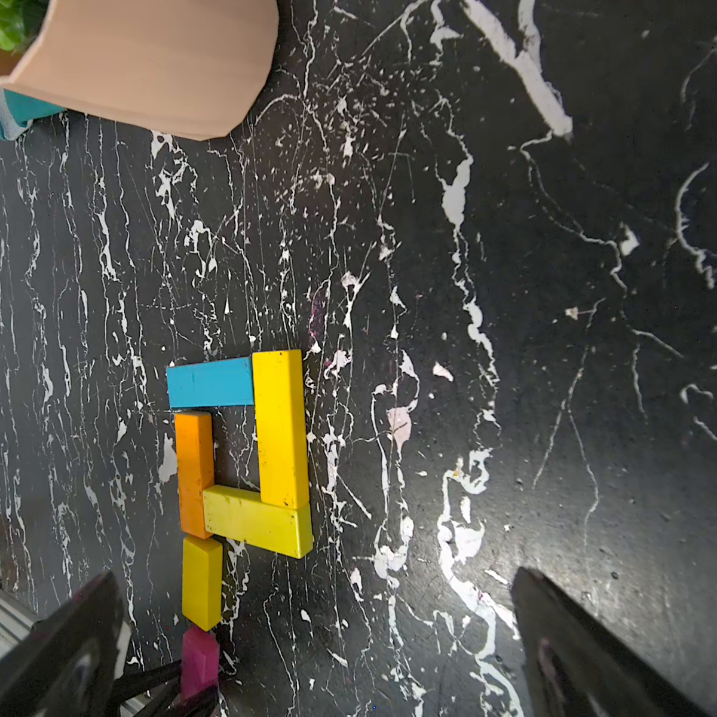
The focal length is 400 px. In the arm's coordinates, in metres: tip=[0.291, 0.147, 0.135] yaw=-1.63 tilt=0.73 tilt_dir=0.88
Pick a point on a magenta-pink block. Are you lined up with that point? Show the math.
Magenta-pink block: pixel (200, 646)
Going straight down, the gripper lands at: (471, 462)
Gap right in the image ≈ -0.188 m
Gap up in the image ≈ -0.158 m
Image right, in the arm's axes = (cos(yaw), sin(yaw)) = (cos(-1.63), sin(-1.63)) = (-0.059, -0.998)
Image up, in the arm's axes = (-sin(yaw), cos(yaw)) = (0.998, -0.059)
Move = gap right · image right + gap up · image up = -0.188 · (-0.059, -0.998) + (-0.158) · (0.998, -0.059) = (-0.147, 0.197) m
Goal = tip + move = (0.291, 0.147) + (-0.147, 0.197) = (0.144, 0.344) m
Length of the move = √((-0.147)² + 0.197²) = 0.246 m
Lined up (within 0.02 m)? 0.246 ≥ 0.02, so no
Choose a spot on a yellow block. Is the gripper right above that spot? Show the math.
Yellow block: pixel (275, 529)
Going straight down, the gripper lands at: (471, 462)
Gap right in the image ≈ -0.115 m
Gap up in the image ≈ -0.056 m
Image right, in the arm's axes = (cos(yaw), sin(yaw)) = (cos(-1.63), sin(-1.63)) = (-0.059, -0.998)
Image up, in the arm's axes = (-sin(yaw), cos(yaw)) = (0.998, -0.059)
Move = gap right · image right + gap up · image up = -0.115 · (-0.059, -0.998) + (-0.056) · (0.998, -0.059) = (-0.049, 0.118) m
Goal = tip + move = (0.291, 0.147) + (-0.049, 0.118) = (0.242, 0.265) m
Length of the move = √((-0.049)² + 0.118²) = 0.128 m
Lined up (within 0.02 m)? 0.128 ≥ 0.02, so no
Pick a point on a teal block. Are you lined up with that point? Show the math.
Teal block: pixel (220, 382)
Going straight down, the gripper lands at: (471, 462)
Gap right in the image ≈ -0.164 m
Gap up in the image ≈ 0.028 m
Image right, in the arm's axes = (cos(yaw), sin(yaw)) = (cos(-1.63), sin(-1.63)) = (-0.059, -0.998)
Image up, in the arm's axes = (-sin(yaw), cos(yaw)) = (0.998, -0.059)
Move = gap right · image right + gap up · image up = -0.164 · (-0.059, -0.998) + 0.028 · (0.998, -0.059) = (0.038, 0.162) m
Goal = tip + move = (0.291, 0.147) + (0.038, 0.162) = (0.329, 0.309) m
Length of the move = √(0.038² + 0.162²) = 0.166 m
Lined up (within 0.02 m)? 0.166 ≥ 0.02, so no
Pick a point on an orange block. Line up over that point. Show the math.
Orange block: pixel (192, 422)
Going straight down, the gripper lands at: (471, 462)
Gap right in the image ≈ -0.195 m
Gap up in the image ≈ -0.002 m
Image right, in the arm's axes = (cos(yaw), sin(yaw)) = (cos(-1.63), sin(-1.63)) = (-0.059, -0.998)
Image up, in the arm's axes = (-sin(yaw), cos(yaw)) = (0.998, -0.059)
Move = gap right · image right + gap up · image up = -0.195 · (-0.059, -0.998) + (-0.002) · (0.998, -0.059) = (0.010, 0.195) m
Goal = tip + move = (0.291, 0.147) + (0.010, 0.195) = (0.301, 0.342) m
Length of the move = √(0.010² + 0.195²) = 0.195 m
Lined up to begin with (within 0.02 m)? 0.195 ≥ 0.02, so no
